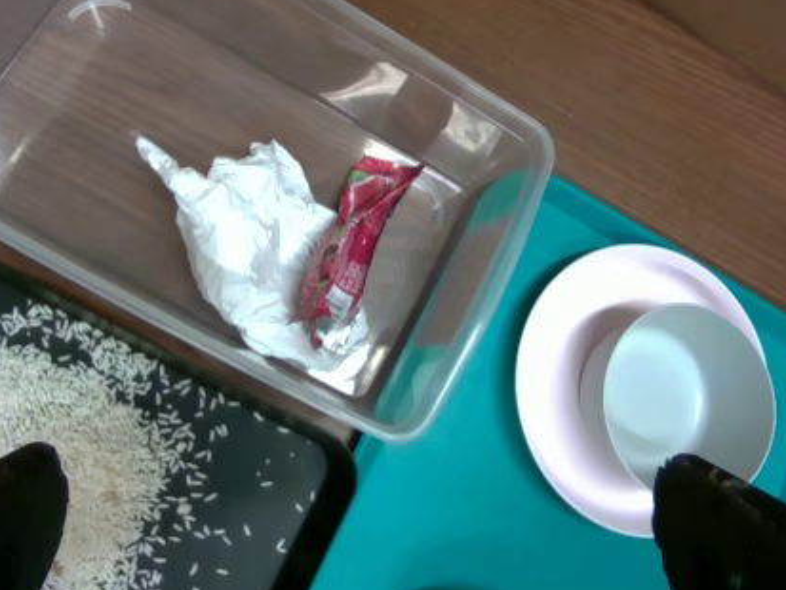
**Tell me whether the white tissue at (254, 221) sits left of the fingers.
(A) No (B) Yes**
B

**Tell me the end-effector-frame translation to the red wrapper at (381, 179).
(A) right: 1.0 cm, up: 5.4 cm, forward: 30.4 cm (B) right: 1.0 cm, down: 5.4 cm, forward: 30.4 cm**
B

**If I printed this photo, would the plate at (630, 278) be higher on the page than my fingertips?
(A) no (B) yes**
B

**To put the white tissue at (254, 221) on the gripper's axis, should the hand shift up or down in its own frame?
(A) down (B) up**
A

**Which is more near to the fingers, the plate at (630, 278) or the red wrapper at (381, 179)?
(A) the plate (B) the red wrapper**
B

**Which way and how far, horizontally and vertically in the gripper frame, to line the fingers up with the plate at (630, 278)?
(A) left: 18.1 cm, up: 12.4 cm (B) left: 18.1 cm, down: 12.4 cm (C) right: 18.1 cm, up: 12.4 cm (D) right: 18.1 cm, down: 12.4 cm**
D

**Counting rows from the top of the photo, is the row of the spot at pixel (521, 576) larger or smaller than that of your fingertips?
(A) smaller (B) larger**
B

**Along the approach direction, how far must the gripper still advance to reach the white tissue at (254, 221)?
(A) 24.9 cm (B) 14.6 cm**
A

